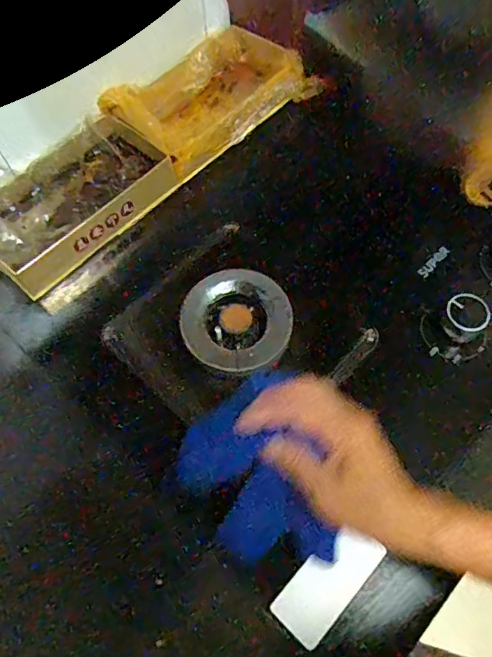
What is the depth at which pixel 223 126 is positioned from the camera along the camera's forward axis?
1.934ft

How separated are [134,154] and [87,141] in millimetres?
54

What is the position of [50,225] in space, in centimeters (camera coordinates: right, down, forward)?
(-21.8, -11.5, 57.4)

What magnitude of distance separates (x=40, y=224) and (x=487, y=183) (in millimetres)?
456

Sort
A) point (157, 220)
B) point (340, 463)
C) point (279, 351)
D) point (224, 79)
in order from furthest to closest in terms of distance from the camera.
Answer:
point (224, 79) → point (157, 220) → point (279, 351) → point (340, 463)

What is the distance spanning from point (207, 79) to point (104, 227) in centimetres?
24.9

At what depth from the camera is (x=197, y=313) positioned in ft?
1.593

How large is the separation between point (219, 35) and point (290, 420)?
0.540 metres

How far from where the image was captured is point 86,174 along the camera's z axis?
0.593 m

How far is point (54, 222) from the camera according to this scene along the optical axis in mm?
579

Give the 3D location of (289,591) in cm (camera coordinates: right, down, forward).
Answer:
(3.5, 21.0, 41.2)

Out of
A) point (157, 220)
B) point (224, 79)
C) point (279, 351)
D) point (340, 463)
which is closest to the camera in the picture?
point (340, 463)

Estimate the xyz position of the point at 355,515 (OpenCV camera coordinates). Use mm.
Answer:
(71, 121, 332)

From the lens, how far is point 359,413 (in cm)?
35.1

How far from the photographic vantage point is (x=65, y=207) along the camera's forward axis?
1.914 feet

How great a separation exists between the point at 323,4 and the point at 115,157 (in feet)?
0.940

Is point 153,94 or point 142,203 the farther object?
point 153,94

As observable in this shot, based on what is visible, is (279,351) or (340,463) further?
(279,351)

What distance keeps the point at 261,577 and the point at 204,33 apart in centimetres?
62.2

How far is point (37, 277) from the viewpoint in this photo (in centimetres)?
52.3

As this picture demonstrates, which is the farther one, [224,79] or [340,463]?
[224,79]

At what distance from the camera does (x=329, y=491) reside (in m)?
0.337

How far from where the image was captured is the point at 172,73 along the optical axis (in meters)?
0.639
